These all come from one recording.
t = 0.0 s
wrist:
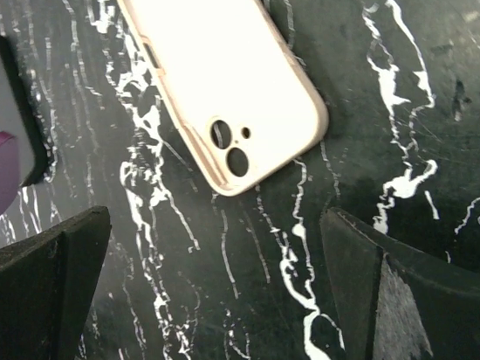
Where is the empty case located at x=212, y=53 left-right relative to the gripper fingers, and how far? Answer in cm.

left by 0.2

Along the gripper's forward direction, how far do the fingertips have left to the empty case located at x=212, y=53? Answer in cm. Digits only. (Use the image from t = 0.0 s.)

9.2

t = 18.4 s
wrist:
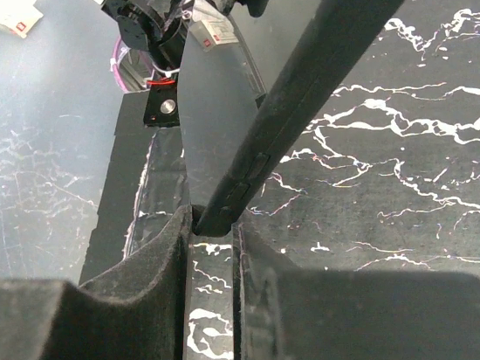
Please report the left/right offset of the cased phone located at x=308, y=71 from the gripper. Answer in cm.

right by 1.9

